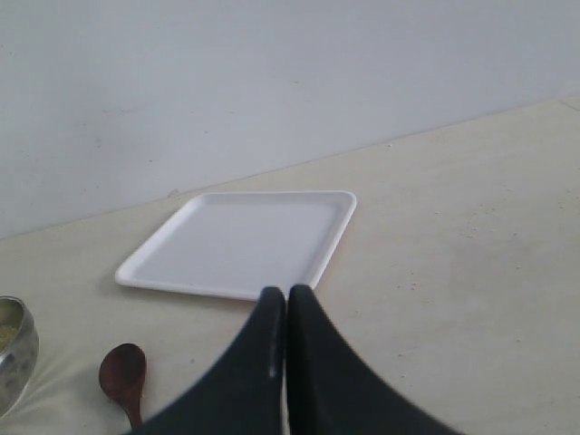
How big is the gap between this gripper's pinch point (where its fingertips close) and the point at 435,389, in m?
0.242

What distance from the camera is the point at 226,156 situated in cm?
68.5

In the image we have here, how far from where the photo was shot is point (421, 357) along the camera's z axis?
338 mm

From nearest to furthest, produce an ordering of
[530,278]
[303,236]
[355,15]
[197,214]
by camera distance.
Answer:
[530,278]
[303,236]
[355,15]
[197,214]

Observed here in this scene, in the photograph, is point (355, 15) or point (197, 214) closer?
point (355, 15)

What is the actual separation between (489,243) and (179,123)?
446 millimetres

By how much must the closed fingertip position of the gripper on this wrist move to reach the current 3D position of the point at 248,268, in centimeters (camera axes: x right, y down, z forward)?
(-4.3, 4.5, 36.8)

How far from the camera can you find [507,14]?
59.5 centimetres

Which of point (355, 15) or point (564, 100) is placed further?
point (564, 100)

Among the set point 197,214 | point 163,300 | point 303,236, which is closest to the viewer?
point 163,300

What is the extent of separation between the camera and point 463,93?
65.1 centimetres

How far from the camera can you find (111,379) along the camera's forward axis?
1.261ft

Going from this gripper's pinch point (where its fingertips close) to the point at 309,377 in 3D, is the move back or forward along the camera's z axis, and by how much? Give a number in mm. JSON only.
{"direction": "back", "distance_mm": 44}

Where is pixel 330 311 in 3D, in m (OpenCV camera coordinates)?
(0.038, 0.102, 0.404)

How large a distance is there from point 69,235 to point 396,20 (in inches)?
22.28

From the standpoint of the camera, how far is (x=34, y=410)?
0.392 meters

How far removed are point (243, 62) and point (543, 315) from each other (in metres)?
0.465

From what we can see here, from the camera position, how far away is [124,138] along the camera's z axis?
667 millimetres

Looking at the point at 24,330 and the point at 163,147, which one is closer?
the point at 24,330

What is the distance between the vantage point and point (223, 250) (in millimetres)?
534

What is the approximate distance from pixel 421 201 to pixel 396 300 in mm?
164

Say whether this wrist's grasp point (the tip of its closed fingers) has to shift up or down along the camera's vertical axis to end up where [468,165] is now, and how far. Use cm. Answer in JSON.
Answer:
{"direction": "up", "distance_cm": 7.4}

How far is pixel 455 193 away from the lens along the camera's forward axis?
51.8cm

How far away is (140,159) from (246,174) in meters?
0.161

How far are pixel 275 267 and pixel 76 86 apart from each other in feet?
1.291

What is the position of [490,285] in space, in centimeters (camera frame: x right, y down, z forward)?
(17.2, 7.4, 38.2)

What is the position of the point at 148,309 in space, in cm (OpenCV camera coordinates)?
(-14.8, 11.7, 47.5)
